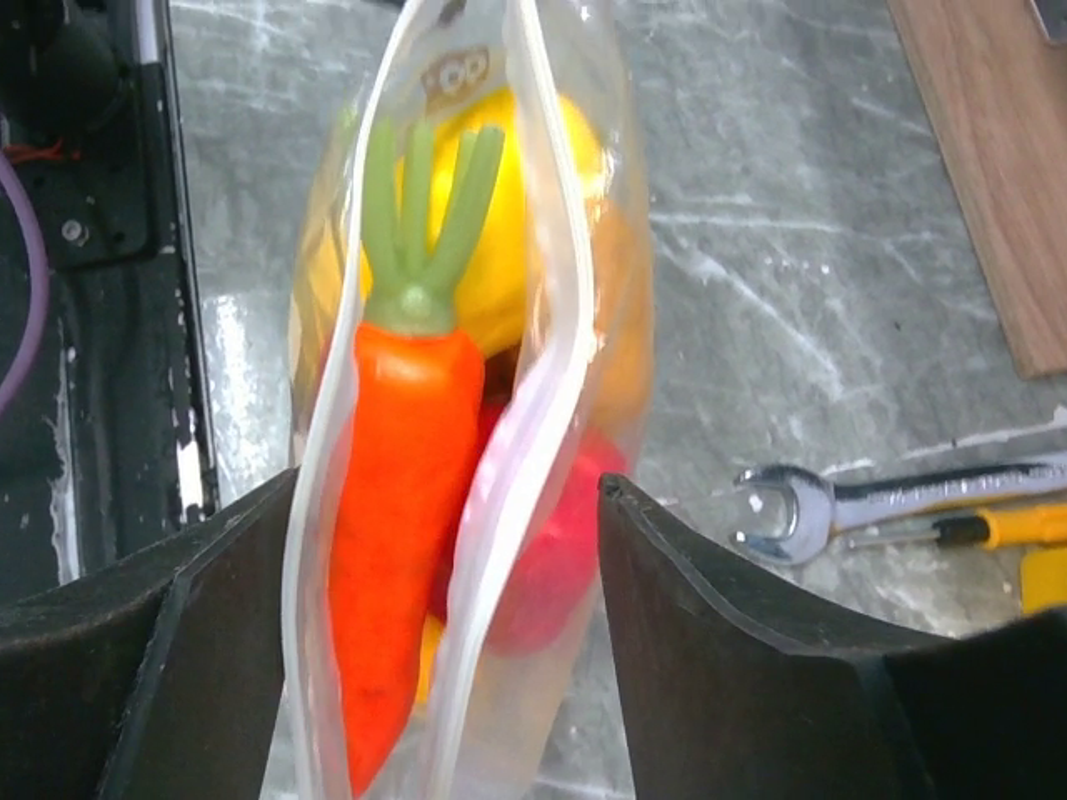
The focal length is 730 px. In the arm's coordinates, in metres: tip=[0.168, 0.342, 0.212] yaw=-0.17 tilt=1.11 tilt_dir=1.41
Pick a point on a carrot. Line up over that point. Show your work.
Carrot: pixel (420, 362)
Where the gripper would land: (457, 496)
Offset right in the image ≈ -0.007 m
Offset up in the image ≈ 0.028 m
Image right, in the arm's axes = (cos(yaw), sin(yaw)) = (cos(-0.17), sin(-0.17)) = (0.986, -0.169)
Image up, in the arm's axes = (-sin(yaw), cos(yaw)) = (0.169, 0.986)
Move = offset right * image right + offset up * image up = -0.007 * (0.986, -0.169) + 0.028 * (0.169, 0.986) = (-0.002, 0.029) m
Target = tip + move = (0.168, 0.342) + (-0.002, 0.029) = (0.166, 0.371) m
Distance to move = sqrt((-0.002)^2 + 0.029^2) = 0.029 m
Lined up to begin with (within 0.02 m)? 0.029 >= 0.02, so no
